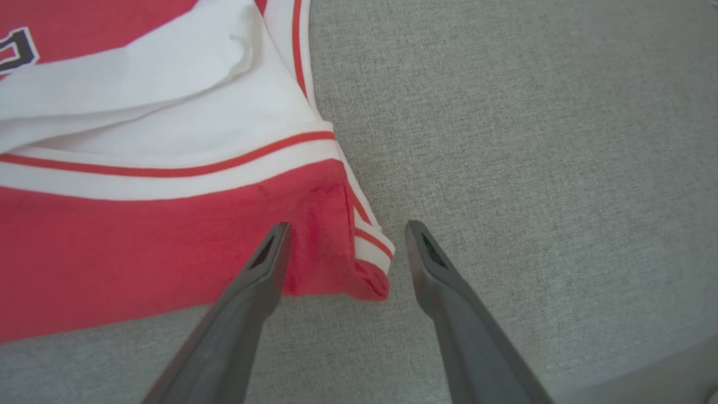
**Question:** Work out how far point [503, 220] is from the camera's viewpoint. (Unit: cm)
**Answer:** 11.9 cm.

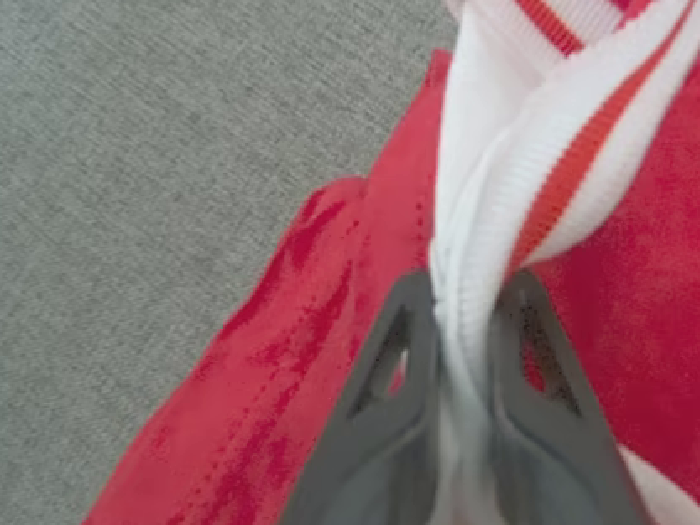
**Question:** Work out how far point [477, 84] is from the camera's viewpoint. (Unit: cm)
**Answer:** 12.2 cm.

